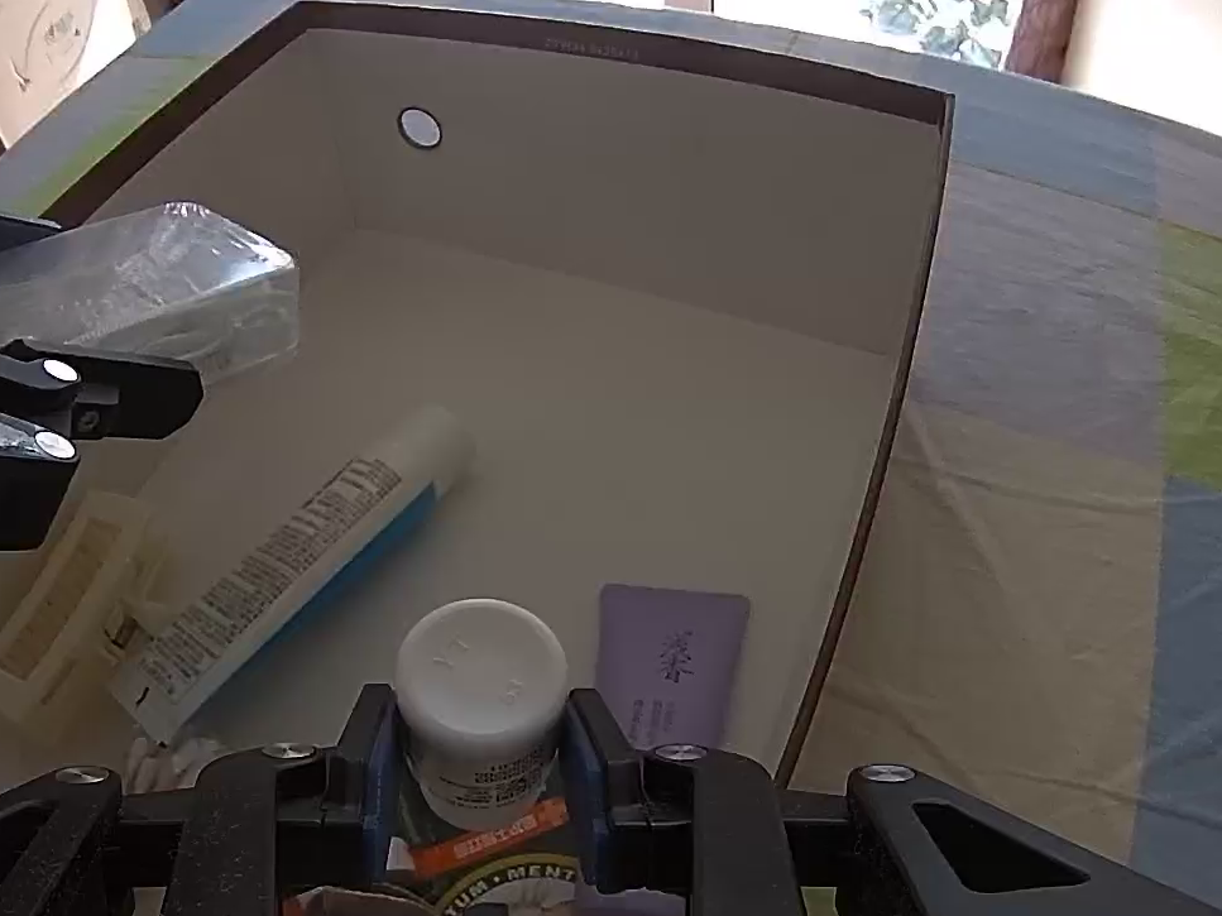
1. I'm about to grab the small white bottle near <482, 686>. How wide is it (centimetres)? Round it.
2 cm.
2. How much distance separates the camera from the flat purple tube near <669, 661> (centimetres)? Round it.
26 cm.
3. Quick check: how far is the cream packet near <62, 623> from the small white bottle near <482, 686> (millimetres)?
200 mm.
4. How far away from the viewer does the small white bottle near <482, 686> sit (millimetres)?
128 mm.
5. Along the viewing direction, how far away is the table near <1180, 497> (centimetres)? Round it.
28 cm.
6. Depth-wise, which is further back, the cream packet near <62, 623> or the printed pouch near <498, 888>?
The cream packet.
